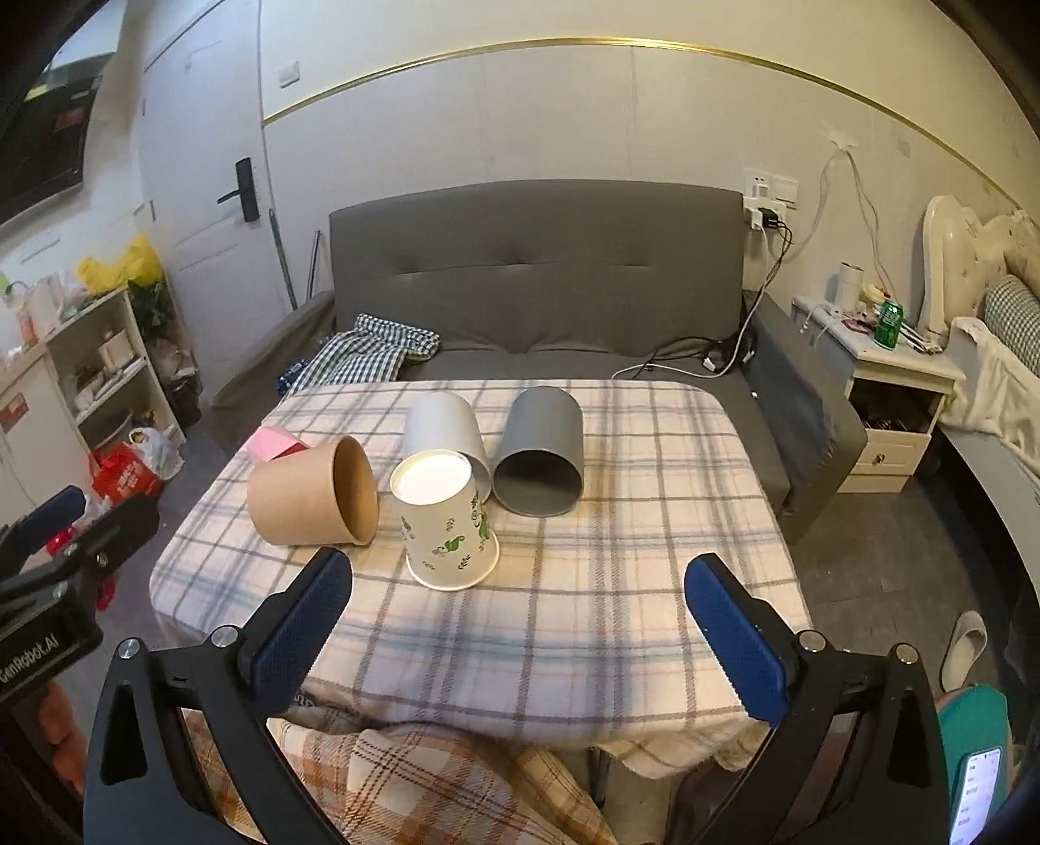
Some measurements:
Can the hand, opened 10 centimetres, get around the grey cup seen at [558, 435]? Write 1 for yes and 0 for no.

1

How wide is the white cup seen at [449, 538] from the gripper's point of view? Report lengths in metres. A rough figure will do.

My estimate is 0.06 metres.

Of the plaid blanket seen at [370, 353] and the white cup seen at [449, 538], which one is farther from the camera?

The more distant is the plaid blanket.

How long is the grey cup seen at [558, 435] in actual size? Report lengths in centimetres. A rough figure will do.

I make the grey cup seen at [558, 435] about 11 centimetres.

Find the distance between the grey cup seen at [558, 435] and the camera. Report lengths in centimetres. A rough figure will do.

Maybe 29 centimetres.

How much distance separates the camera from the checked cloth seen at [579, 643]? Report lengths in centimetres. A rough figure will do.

Looks like 22 centimetres.

